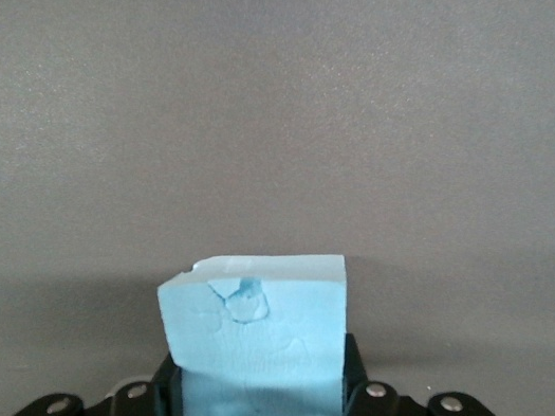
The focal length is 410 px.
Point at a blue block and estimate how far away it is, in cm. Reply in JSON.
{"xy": [255, 324], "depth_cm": 12.8}
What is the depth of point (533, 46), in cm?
19.2
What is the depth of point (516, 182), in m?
0.195
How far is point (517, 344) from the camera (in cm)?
19.9
